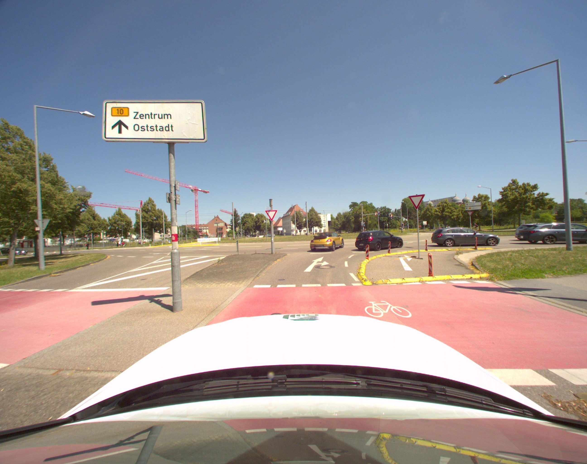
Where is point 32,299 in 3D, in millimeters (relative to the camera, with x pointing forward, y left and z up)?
(6453, 7459, -1921)

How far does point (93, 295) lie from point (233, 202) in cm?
4554

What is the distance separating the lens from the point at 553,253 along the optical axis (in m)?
9.88

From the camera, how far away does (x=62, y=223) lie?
934 inches

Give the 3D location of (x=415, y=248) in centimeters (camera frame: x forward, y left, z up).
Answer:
(1508, -845, -116)

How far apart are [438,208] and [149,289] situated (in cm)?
7282

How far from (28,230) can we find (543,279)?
33160 mm

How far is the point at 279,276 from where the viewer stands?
7571 mm

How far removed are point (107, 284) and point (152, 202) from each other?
76408mm

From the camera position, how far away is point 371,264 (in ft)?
31.6

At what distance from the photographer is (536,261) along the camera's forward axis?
8393mm

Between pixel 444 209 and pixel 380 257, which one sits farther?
pixel 444 209

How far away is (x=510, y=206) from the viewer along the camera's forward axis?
4503cm

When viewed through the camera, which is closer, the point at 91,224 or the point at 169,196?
the point at 169,196

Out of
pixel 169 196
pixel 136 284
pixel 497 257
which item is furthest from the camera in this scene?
pixel 497 257

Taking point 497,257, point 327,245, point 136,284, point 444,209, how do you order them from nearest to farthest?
1. point 136,284
2. point 497,257
3. point 327,245
4. point 444,209

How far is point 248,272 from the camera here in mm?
7868

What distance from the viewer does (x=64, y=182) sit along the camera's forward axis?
22.0 m

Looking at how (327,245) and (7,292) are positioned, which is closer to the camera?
(7,292)

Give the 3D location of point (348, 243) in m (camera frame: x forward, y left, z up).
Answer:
(22.64, -5.72, -1.15)

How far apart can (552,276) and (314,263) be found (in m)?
7.69

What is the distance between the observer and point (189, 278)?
759 cm

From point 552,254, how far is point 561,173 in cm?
453
